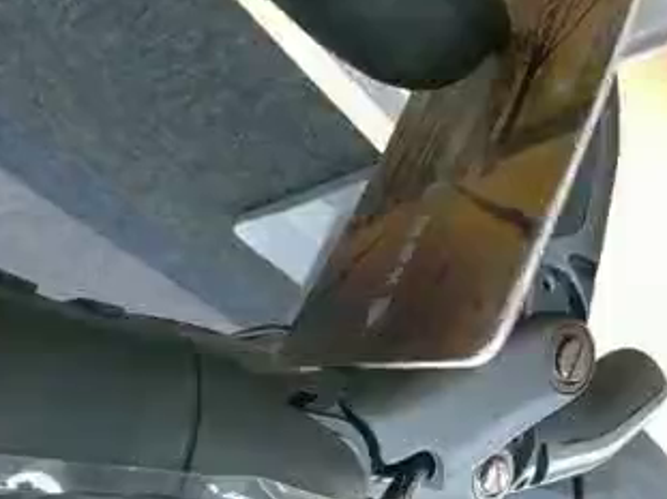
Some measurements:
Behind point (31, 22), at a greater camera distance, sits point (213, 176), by 0.2 m.
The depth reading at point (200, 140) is 1.5 m.
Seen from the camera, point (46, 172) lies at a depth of 1.6 m.
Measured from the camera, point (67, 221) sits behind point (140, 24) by 0.4 m.
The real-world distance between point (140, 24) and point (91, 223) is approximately 0.5 m.
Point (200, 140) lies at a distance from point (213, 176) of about 0.1 m.
